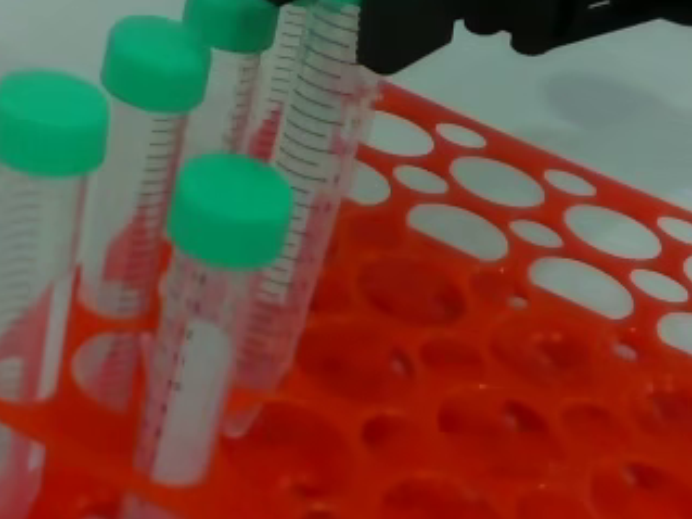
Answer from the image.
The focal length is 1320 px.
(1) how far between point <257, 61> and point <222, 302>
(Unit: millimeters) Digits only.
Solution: 84
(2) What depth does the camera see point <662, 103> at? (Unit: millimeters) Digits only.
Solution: 595
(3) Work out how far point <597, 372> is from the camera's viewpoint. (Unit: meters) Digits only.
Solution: 0.331
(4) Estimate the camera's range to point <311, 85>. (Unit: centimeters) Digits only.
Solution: 25.8
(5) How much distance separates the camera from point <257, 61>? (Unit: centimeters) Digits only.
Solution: 29.7
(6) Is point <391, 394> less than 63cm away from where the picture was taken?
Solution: Yep.
